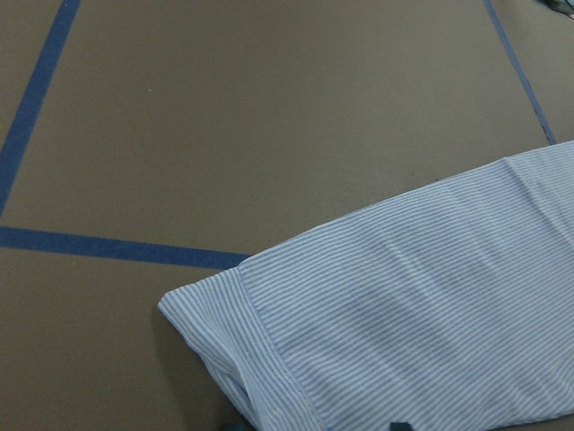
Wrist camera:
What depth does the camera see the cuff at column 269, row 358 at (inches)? 7.4 in.
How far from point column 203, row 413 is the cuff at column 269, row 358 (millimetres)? 36 mm.
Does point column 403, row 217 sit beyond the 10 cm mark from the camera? Yes.
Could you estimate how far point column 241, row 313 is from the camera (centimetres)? 19.6 cm.
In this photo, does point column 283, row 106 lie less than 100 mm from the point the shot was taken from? No.
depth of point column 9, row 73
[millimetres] 224 mm.
